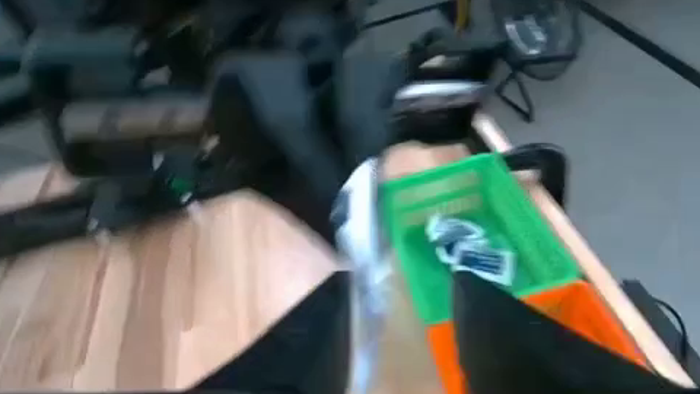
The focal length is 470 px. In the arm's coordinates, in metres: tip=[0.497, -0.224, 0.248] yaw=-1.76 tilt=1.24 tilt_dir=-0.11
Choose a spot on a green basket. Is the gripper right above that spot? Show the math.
Green basket: at (468, 190)
Spot straight below the gripper: below the image
Gap right in the image ≈ 0.046 m
Gap up in the image ≈ 0.275 m
Image right, in the arm's axes = (cos(yaw), sin(yaw)) = (cos(-1.76), sin(-1.76)) = (-0.188, -0.982)
Image up, in the arm's axes = (-sin(yaw), cos(yaw)) = (0.982, -0.188)
Move = gap right × image right + gap up × image up = 0.046 × (-0.188, -0.982) + 0.275 × (0.982, -0.188) = (0.261, -0.097) m
Goal = tip + move = (0.497, -0.224) + (0.261, -0.097) = (0.758, -0.321) m
Length of the move = √(0.261² + (-0.097)²) = 0.278 m
Lined up (within 0.02 m)? 0.278 ≥ 0.02, so no
